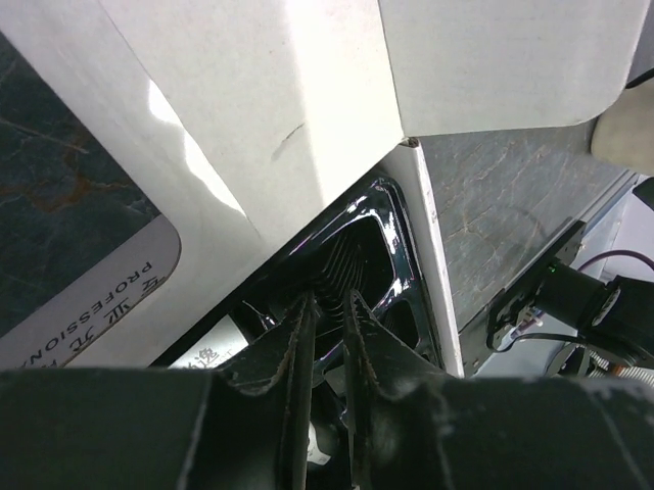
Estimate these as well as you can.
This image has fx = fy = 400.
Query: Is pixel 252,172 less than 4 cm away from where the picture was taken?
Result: no
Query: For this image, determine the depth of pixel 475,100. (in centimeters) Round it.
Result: It's 10 cm away.
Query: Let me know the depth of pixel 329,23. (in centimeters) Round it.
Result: It's 9 cm away.
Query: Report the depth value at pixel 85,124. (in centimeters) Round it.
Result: Around 7 cm.
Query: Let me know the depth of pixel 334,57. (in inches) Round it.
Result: About 4 in.
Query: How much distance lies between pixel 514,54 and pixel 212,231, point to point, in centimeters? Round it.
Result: 8 cm
